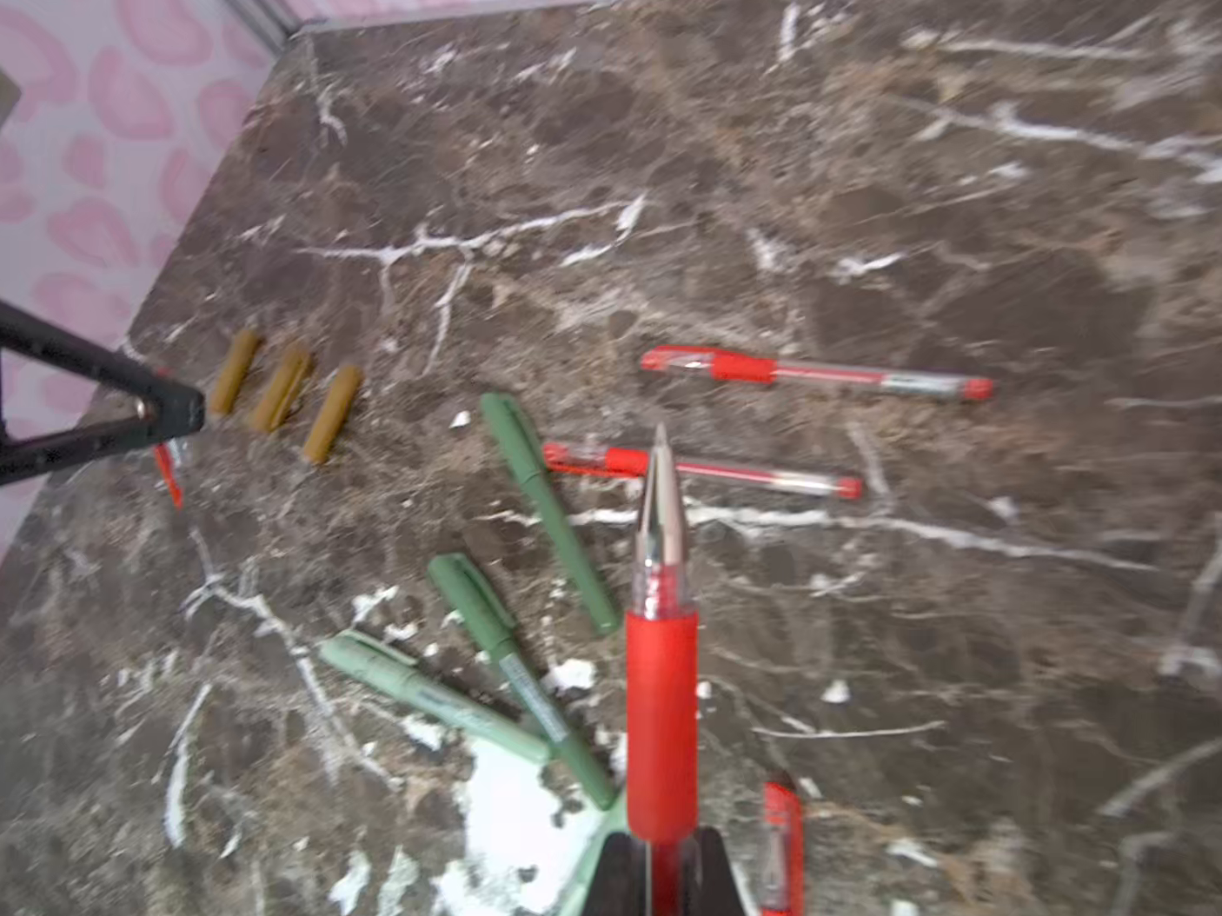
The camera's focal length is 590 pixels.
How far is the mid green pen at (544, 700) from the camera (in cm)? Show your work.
Real size ≈ 13.3 cm
Edges: (441, 554), (613, 799)
Apparent size = √((613 − 441)² + (799 − 554)²) = 299 px
Depth = focal length × real size / apparent size = 590 × 13.3 / 299 = 26.2 cm
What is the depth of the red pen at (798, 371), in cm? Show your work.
Real size ≈ 15.0 cm
Edges: (642, 355), (992, 393)
Apparent size = √((992 − 642)² + (393 − 355)²) = 352 px
Depth = focal length × real size / apparent size = 590 × 15.0 / 352 = 25.1 cm
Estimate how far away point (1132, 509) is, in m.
0.205
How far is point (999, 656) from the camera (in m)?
0.205
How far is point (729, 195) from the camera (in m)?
0.307
